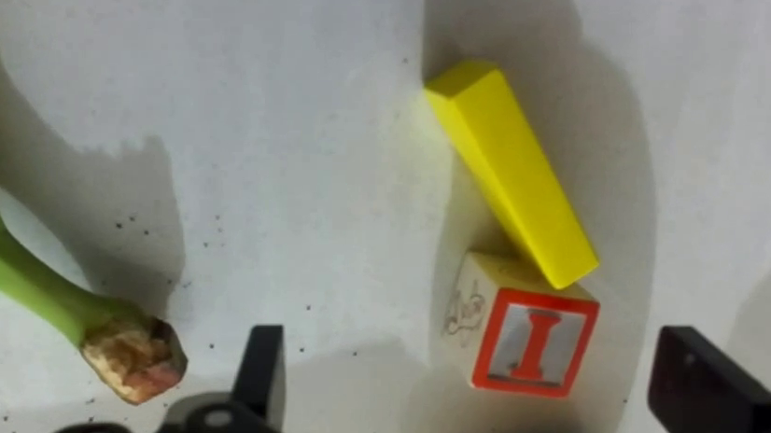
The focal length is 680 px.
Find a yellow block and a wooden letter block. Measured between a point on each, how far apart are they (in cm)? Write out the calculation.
Yellow block: pixel (470, 96), depth ≈ 16.2 cm
Wooden letter block: pixel (521, 322), depth ≈ 18.4 cm
Difference in the image plane ≈ 5.8 cm
Depth difference = 18.4 - 16.2 = 2.2 cm
Straight-line distance = √(difference in the image plane² + depth difference²) = √(5.8² + 2.2²) = 6.2 cm
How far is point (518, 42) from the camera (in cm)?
18.6
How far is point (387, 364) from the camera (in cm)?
21.6
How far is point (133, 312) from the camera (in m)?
0.182
